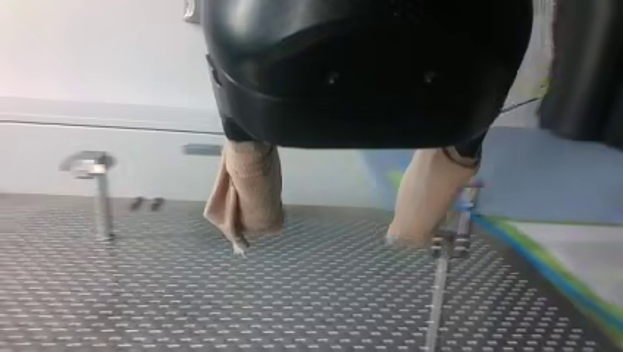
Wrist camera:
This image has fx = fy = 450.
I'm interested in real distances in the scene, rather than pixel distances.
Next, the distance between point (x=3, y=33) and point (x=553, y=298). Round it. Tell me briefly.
5 ft or so.
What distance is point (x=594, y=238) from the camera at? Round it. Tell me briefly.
2 ft or so.
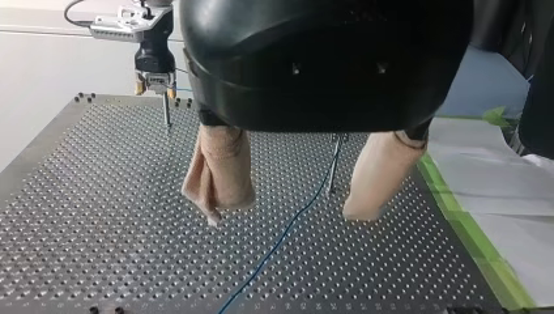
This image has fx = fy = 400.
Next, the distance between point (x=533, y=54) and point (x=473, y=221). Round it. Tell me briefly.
3 ft or so.
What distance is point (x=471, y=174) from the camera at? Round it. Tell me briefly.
3 ft or so.
